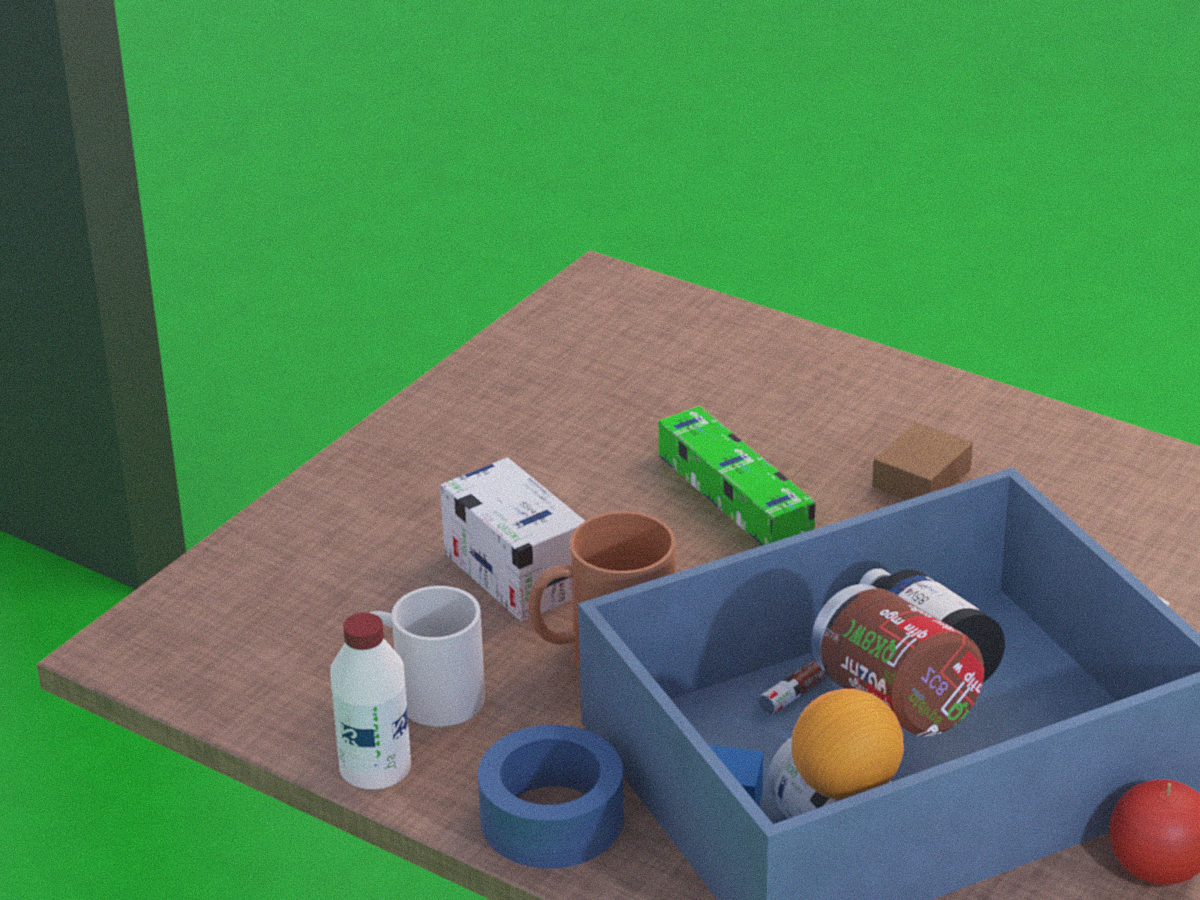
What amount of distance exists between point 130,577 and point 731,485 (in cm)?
148.9

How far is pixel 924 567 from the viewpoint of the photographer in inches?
87.51

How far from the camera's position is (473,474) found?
231.1cm

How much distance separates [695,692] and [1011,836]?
0.311m

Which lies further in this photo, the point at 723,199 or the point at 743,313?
the point at 723,199

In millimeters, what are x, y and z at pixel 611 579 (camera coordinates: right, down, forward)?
(9, 102, 2127)

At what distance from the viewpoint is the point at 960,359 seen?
4091 millimetres

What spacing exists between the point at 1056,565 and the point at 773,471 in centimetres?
29.5

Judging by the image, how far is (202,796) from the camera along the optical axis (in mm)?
3294

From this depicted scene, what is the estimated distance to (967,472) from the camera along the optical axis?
7.963ft

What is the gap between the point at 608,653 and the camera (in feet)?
6.722

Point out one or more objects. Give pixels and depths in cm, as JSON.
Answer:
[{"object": "box", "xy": [921, 462], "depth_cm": 238.9}]

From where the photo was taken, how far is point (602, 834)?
6.600 feet

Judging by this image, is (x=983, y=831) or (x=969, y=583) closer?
(x=983, y=831)

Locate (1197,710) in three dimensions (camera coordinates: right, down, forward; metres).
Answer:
(0.445, 0.194, 2.003)

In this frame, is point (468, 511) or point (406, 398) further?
point (406, 398)

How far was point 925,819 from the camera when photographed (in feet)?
6.312

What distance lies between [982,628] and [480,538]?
457 millimetres
